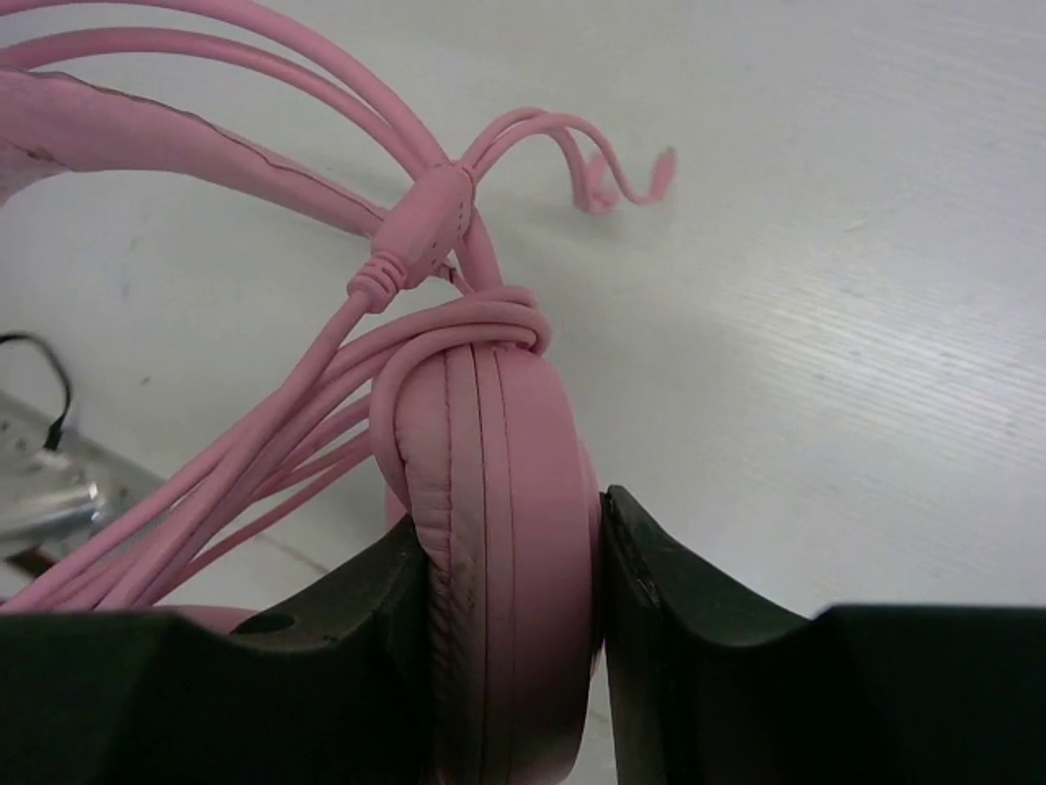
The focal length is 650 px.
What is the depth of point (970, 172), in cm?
29.1
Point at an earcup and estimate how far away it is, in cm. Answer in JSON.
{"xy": [496, 462], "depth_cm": 11.0}
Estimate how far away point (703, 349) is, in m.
0.333
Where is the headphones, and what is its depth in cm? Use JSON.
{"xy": [463, 421], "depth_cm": 11.2}
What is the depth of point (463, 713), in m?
0.102
